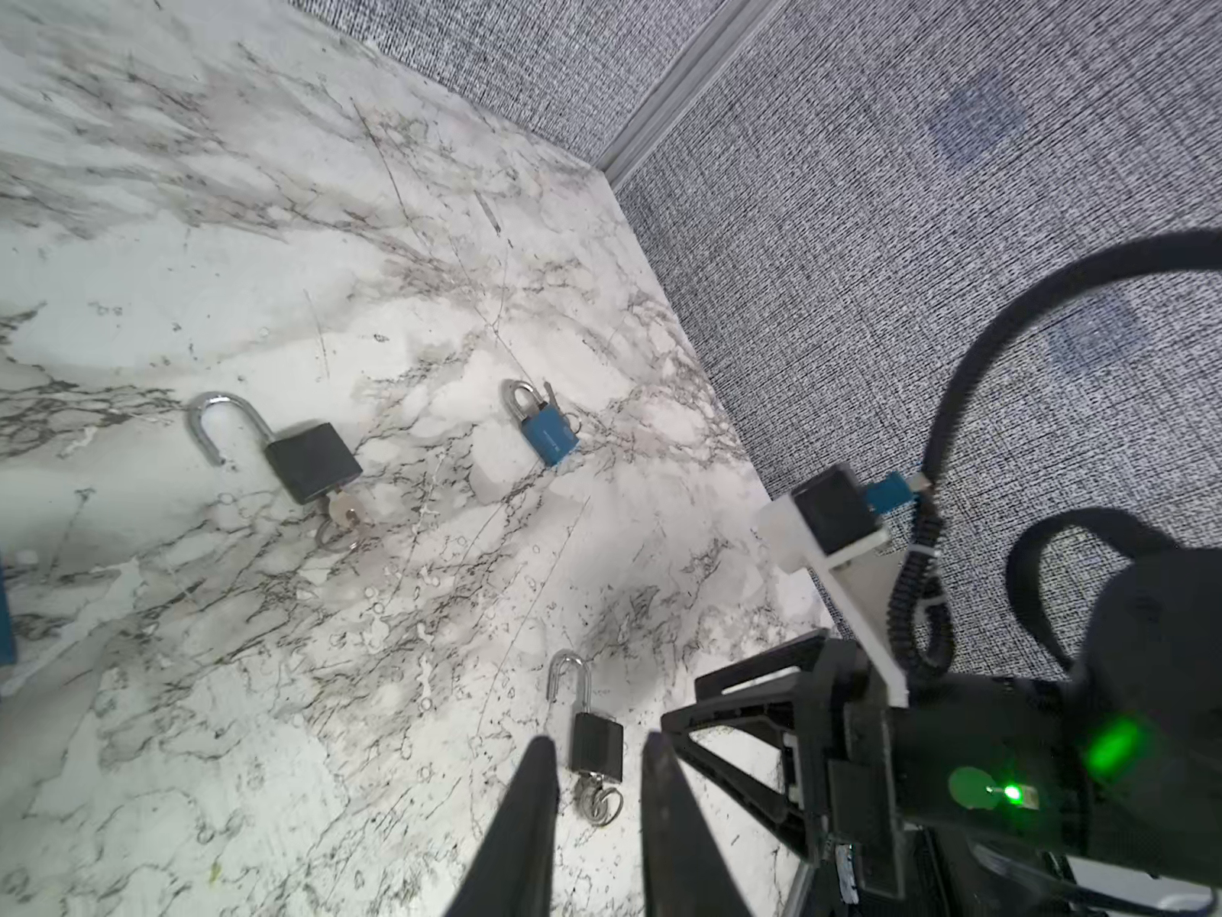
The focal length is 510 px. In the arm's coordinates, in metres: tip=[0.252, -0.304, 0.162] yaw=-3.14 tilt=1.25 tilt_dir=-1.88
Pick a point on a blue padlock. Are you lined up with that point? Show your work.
Blue padlock: at (550, 432)
Spot straight below the gripper: (288, 836)
Offset right in the image ≈ 0.094 m
Offset up in the image ≈ 0.229 m
Image right, in the arm's axes = (cos(yaw), sin(yaw)) = (cos(-3.14), sin(-3.14)) = (-1.000, -0.002)
Image up, in the arm's axes = (-sin(yaw), cos(yaw)) = (0.002, -1.000)
Move = offset right × image right + offset up × image up = 0.094 × (-1.000, -0.002) + 0.229 × (0.002, -1.000) = (-0.094, -0.229) m
Goal = tip + move = (0.252, -0.304) + (-0.094, -0.229) = (0.158, -0.533) m
Length of the move = √((-0.094)² + (-0.229)²) = 0.248 m
Lined up (within 0.02 m)? 0.248 ≥ 0.02, so no
